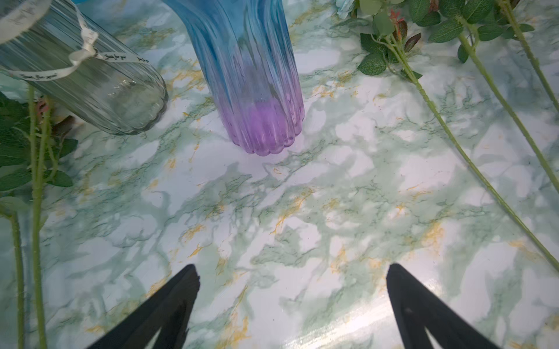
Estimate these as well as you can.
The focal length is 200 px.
**A laser rangefinder at the camera fires one pulse that strikes both the vase seen at column 247, row 23 and the thin green stem seen at column 468, row 47. Does the reflection off the vase seen at column 247, row 23 come back earlier?
Options: yes | no**
yes

**Seen from in front of a backlit sign showing this photo, does the thin green stem seen at column 468, row 47 appear to the right or left of the vase seen at column 247, row 23?
Options: left | right**
right

**If this photo were mirrored left to right, would the thin green stem seen at column 468, row 47 end up on the left half?
Options: no | yes**
yes

